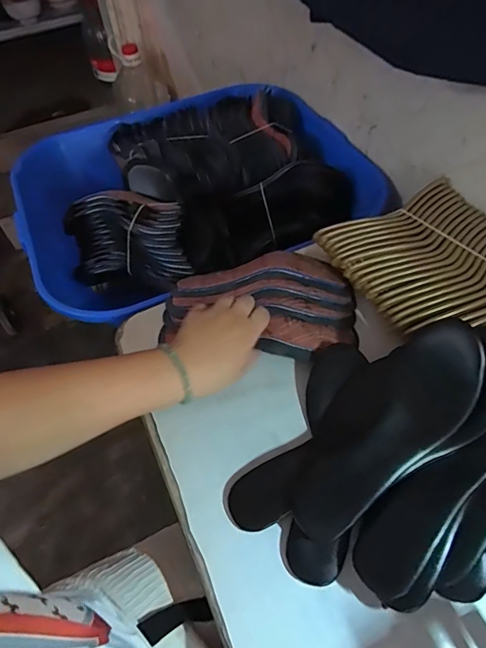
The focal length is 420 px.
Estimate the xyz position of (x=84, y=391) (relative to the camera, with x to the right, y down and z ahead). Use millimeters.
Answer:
(-142, 60, 378)

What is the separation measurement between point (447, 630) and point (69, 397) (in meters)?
0.384

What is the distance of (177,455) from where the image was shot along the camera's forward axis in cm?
45.9

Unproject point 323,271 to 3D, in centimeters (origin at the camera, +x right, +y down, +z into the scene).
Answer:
(10.7, -7.0, 55.8)

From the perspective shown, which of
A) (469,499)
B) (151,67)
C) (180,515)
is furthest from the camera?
(151,67)

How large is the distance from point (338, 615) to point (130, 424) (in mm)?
1007

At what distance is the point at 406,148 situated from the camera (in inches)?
26.59

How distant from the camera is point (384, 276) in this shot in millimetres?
512

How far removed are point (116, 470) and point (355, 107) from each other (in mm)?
1123

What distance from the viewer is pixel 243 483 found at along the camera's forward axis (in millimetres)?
429

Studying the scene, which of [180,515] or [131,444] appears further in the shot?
[131,444]

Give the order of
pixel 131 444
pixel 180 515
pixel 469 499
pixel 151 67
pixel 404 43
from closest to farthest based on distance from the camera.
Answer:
pixel 469 499
pixel 180 515
pixel 404 43
pixel 131 444
pixel 151 67

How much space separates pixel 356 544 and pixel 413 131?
1.922 feet

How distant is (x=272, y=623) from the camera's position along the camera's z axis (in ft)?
1.206

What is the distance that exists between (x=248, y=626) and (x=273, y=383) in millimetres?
236

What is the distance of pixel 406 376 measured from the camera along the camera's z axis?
39.9cm

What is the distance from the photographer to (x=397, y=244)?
533 mm

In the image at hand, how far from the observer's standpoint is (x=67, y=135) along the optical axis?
2.900ft

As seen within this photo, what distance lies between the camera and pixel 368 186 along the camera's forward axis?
78.4 centimetres

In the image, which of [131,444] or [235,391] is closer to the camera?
[235,391]

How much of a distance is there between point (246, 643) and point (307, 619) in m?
0.056

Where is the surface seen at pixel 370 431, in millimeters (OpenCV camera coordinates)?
(120, 102, 398)

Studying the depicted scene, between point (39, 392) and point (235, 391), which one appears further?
point (235, 391)
